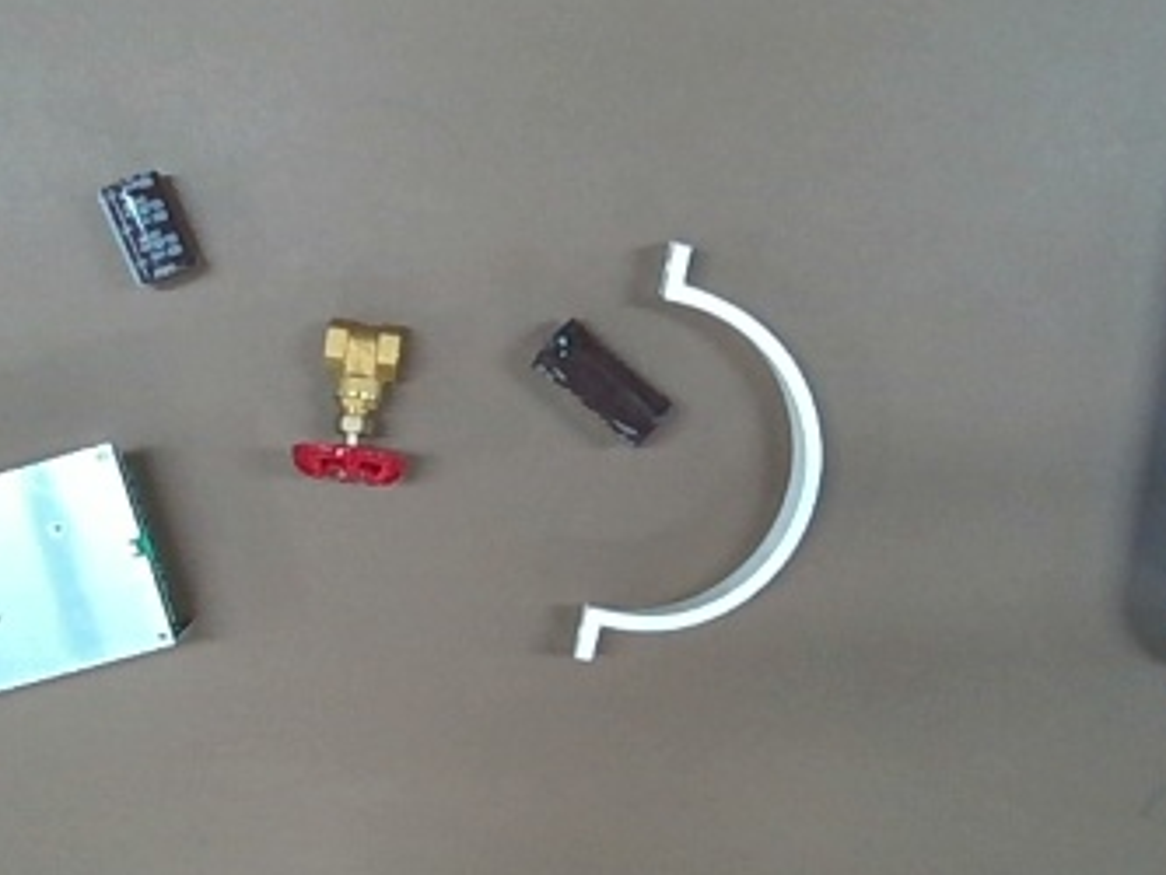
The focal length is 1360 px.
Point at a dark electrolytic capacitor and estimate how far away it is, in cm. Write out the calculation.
Position in the image: (141, 208)
Opposite edges: (129, 180), (174, 279)
Size in pixels = √((174 − 129)² + (279 − 180)²) = 109 px
Actual size ≈ 4.8 cm
Depth = focal length × actual size ÷ size in pixels = 1360 × 4.8 ÷ 109 = 59.9 cm
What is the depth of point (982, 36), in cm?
60.9
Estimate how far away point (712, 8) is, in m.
0.61
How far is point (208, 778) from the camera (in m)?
0.68
